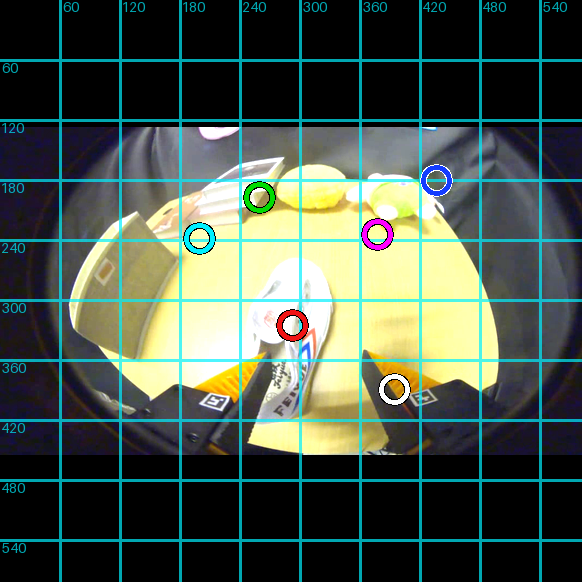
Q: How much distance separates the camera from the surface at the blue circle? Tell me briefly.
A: Its depth is about 39.4 cm.
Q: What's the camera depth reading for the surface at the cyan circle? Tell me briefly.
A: Roughly 40.6 cm.
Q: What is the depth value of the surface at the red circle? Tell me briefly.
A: About 16.9 cm from the camera.
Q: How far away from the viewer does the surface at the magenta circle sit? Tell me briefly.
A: 31.7 cm or so.
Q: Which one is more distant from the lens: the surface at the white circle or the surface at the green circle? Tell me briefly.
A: It's the surface at the green circle.
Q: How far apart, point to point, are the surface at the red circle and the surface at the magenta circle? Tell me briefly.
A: About 28.5 cm.
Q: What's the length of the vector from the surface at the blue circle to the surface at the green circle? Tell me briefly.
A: Just about 69.4 cm.
